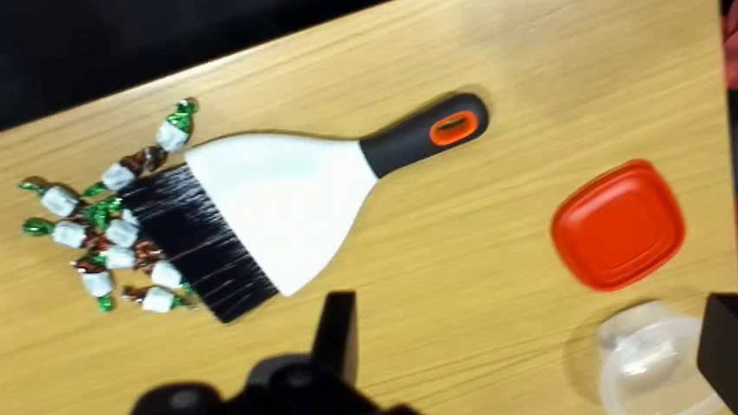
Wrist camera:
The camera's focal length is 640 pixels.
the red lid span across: 4.4in
